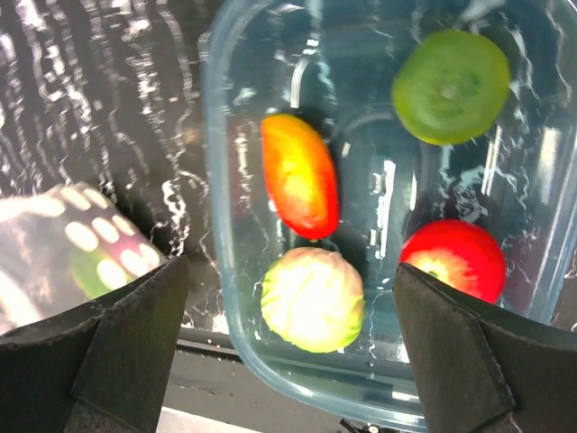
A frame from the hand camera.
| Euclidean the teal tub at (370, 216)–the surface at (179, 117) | 21.8 cm. |
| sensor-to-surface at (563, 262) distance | 29.5 cm. |
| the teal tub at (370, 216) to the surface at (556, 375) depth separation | 27.9 cm. |
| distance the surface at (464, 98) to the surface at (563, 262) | 17.9 cm. |
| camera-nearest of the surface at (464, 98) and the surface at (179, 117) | The surface at (464, 98). |
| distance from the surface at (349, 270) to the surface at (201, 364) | 29.9 cm. |
